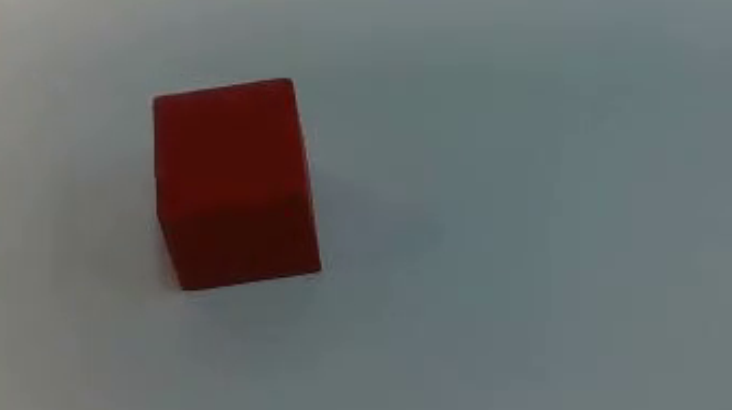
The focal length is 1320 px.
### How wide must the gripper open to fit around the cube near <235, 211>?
~4.9 cm

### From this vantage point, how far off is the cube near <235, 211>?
~42.3 cm

